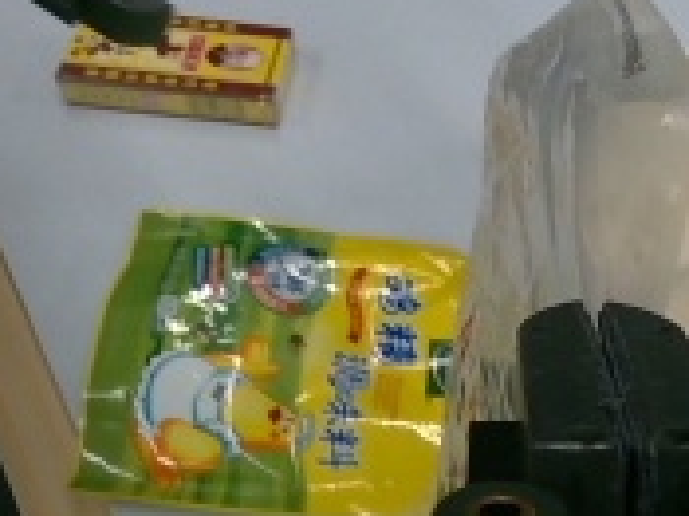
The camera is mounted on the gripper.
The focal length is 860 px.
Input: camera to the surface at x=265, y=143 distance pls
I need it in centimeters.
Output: 50.6
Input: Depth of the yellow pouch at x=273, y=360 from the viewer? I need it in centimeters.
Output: 40.2
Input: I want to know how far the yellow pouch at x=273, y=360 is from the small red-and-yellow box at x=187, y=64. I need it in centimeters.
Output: 19.7
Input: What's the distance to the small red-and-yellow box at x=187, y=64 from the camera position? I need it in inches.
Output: 20.2
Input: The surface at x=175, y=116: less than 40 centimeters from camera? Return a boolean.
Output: false
